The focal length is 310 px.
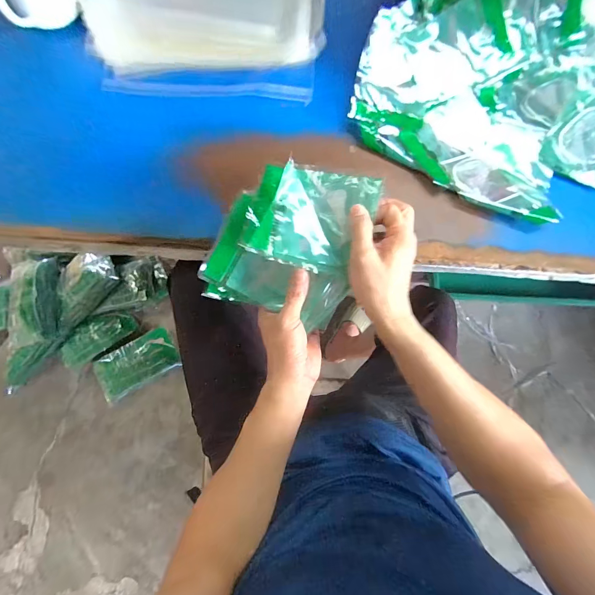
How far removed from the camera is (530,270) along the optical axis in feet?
1.429

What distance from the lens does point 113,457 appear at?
1.058 meters

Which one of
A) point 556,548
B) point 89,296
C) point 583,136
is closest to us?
point 556,548

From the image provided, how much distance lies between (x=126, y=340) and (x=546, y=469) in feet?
3.768

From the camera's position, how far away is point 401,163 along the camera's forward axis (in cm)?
44.4

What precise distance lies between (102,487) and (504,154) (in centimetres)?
139.7

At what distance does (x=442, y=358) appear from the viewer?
32.8cm

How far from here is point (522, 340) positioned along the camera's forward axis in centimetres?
112.8

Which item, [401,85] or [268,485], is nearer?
[268,485]

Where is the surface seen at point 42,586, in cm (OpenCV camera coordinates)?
(-77.5, 87.8, 94.5)

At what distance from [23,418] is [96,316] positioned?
453mm

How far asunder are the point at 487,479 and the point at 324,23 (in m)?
0.636

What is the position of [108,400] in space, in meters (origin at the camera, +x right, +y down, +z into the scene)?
(-0.623, 0.339, 1.026)

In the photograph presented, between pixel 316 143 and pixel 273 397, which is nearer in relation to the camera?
pixel 273 397

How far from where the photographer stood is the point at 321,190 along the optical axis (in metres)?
0.347

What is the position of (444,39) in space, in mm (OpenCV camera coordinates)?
(210, -368, 443)

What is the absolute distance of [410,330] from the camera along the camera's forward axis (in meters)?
0.322

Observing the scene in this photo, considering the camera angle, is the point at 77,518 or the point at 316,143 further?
the point at 77,518

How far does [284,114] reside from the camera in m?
0.478

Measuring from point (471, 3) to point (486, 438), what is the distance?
22.22 inches

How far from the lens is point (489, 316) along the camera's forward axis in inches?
45.12

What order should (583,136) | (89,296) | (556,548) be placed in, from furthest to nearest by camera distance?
(89,296) → (583,136) → (556,548)

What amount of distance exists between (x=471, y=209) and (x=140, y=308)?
1020mm
